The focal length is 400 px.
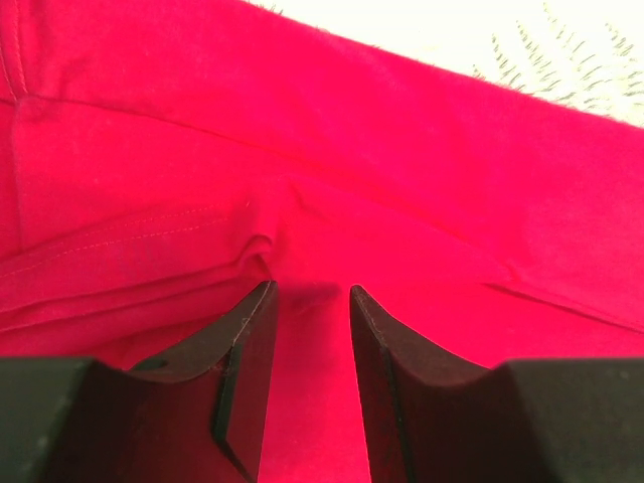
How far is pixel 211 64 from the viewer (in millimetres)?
162

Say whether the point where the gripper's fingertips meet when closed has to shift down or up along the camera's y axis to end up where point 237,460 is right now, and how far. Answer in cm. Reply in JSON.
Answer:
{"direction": "down", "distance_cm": 2.9}

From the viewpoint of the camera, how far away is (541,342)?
0.628 feet

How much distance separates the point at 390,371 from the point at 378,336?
0.70 inches

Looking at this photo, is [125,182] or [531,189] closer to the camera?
[125,182]

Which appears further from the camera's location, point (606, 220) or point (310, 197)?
point (606, 220)

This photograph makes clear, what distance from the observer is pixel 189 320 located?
0.16 meters

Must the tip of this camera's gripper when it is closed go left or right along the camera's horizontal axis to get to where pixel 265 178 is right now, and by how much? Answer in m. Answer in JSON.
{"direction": "left", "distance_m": 0.019}

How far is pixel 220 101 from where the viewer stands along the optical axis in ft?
0.53

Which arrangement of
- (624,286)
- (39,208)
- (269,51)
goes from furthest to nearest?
(624,286) → (269,51) → (39,208)

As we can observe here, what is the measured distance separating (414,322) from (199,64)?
0.14m

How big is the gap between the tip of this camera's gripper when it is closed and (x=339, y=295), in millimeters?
23

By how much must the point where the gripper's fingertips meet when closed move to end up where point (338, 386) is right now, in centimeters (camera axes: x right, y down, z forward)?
(1.2, 4.2, 1.7)

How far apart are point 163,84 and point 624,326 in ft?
0.80

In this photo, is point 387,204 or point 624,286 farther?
point 624,286

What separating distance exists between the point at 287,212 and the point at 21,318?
0.11m

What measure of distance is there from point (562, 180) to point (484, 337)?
8.7cm

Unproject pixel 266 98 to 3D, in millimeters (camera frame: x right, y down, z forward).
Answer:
(-20, -63, 168)

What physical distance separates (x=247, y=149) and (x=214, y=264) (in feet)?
0.17

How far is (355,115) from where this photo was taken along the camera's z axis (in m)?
0.18

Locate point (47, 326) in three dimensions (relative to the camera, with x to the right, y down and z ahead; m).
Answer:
(-0.100, 0.031, 0.147)

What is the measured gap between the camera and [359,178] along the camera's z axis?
6.82 inches

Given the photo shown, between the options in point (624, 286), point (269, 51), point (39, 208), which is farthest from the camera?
point (624, 286)

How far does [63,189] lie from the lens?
15.0cm

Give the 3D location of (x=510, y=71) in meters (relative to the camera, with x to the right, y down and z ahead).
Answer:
(0.101, -0.089, 0.201)

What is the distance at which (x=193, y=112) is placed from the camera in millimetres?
162

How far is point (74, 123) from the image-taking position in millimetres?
154
